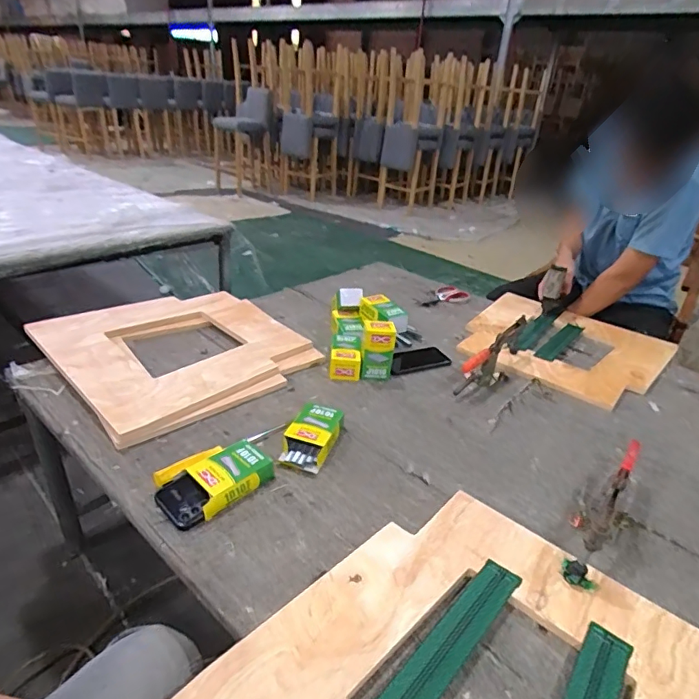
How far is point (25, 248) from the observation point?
1.335 m

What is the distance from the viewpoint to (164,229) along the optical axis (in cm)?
157.0

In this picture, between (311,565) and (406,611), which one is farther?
(311,565)

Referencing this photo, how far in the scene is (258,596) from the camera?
612 millimetres

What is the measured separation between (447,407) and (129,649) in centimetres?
67.5

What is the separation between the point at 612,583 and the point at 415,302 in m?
0.941

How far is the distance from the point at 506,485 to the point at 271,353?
0.550 metres

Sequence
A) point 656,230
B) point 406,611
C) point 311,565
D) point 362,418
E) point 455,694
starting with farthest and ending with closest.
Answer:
point 656,230, point 362,418, point 311,565, point 406,611, point 455,694

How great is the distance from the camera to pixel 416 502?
0.767 meters

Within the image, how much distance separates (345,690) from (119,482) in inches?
18.22

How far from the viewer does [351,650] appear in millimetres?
545

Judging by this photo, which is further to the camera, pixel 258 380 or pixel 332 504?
pixel 258 380

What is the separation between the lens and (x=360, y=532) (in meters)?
0.709

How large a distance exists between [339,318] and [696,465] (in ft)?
2.612

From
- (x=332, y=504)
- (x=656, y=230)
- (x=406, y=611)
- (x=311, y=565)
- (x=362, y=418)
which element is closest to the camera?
(x=406, y=611)

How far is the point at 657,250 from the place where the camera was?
51.78 inches

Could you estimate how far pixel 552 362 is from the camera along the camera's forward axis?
120.0 centimetres

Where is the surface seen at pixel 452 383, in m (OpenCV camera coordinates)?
(0.229, 0.075, 1.100)

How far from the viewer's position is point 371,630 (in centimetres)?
56.6

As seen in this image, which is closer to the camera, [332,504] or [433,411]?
[332,504]

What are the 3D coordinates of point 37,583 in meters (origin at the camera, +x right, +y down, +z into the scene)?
(-0.735, 0.550, 1.167)

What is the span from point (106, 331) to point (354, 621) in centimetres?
84.8

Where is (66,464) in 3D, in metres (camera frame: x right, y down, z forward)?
(-0.891, 0.362, 1.562)
